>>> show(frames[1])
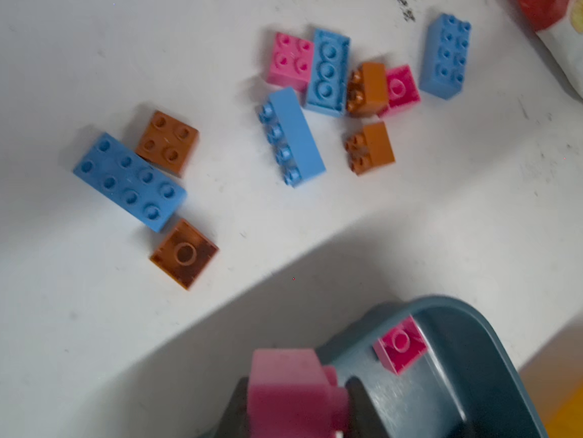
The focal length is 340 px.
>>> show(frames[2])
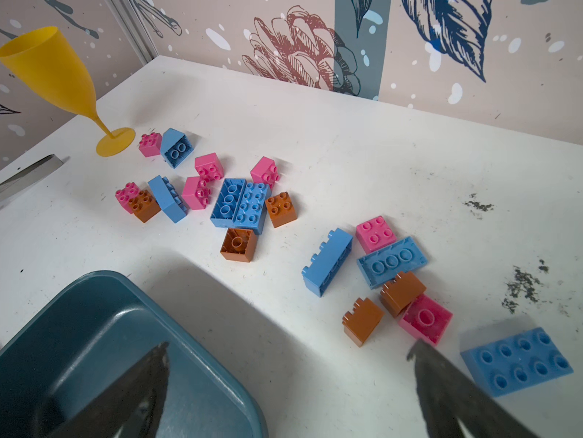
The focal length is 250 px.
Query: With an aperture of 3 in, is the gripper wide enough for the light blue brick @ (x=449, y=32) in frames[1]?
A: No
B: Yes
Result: B: Yes
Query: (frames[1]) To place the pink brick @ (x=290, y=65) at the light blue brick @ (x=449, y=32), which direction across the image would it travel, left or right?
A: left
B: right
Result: B: right
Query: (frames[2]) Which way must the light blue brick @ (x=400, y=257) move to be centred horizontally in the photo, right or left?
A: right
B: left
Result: B: left
